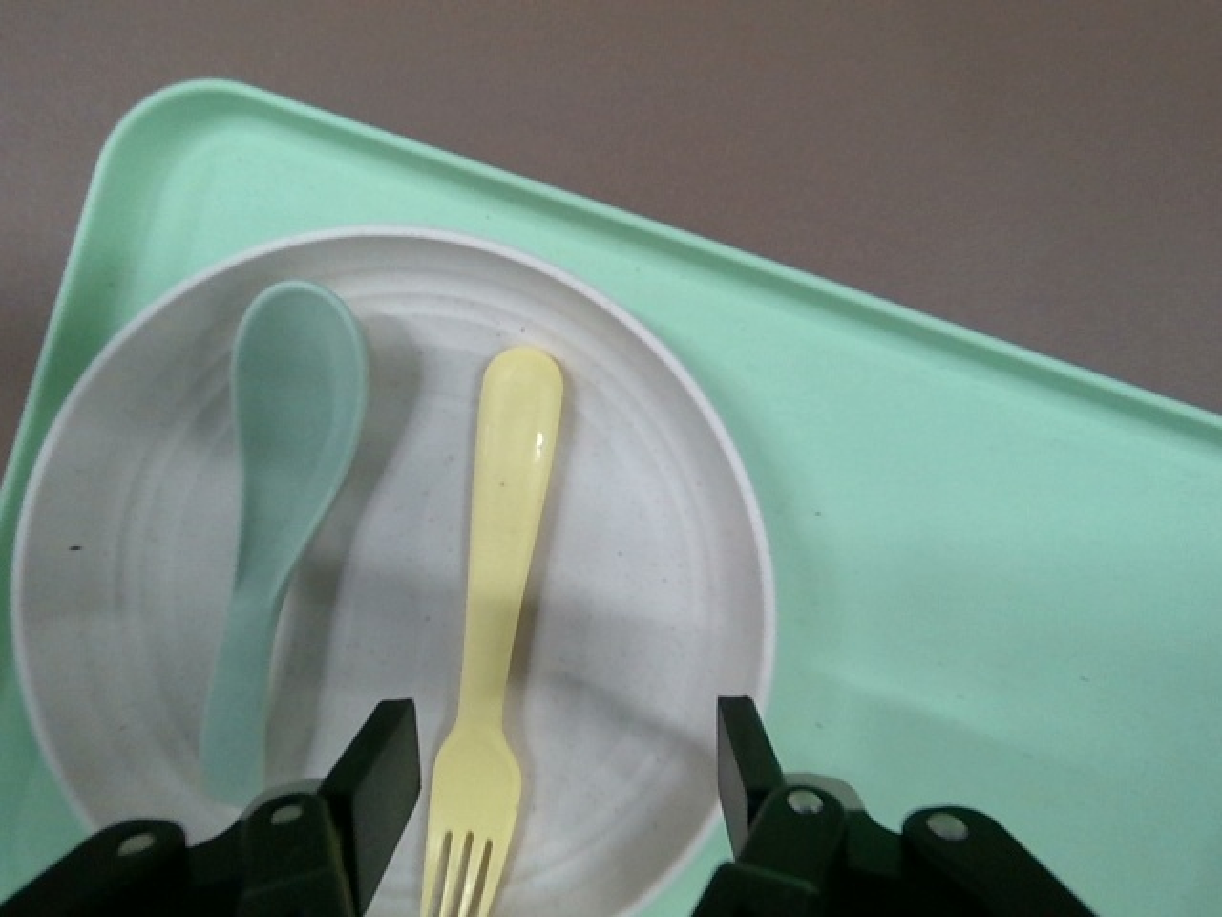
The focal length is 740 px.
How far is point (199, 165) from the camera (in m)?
0.212
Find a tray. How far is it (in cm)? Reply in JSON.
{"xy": [995, 516], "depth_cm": 20.4}
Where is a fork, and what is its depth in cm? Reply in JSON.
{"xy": [478, 774], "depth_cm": 20.3}
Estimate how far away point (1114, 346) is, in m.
0.203
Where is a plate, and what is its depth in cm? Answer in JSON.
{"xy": [652, 606], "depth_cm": 21.0}
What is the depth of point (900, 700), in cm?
20.8
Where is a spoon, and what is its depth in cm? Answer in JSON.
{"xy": [298, 367], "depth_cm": 19.2}
